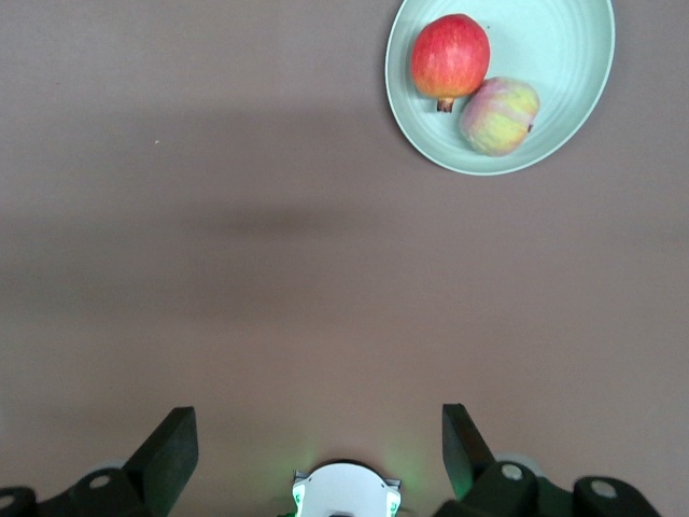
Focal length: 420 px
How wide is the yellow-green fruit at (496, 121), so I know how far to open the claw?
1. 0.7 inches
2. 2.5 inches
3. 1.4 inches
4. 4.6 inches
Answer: 2
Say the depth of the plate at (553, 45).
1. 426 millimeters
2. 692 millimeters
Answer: 1
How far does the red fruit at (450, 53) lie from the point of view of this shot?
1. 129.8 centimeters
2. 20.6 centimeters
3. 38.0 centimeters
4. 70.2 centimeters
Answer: 3
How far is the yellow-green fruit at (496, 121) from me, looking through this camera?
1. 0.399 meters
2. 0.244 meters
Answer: 1
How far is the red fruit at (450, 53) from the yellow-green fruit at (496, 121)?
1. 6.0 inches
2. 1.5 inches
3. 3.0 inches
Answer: 3
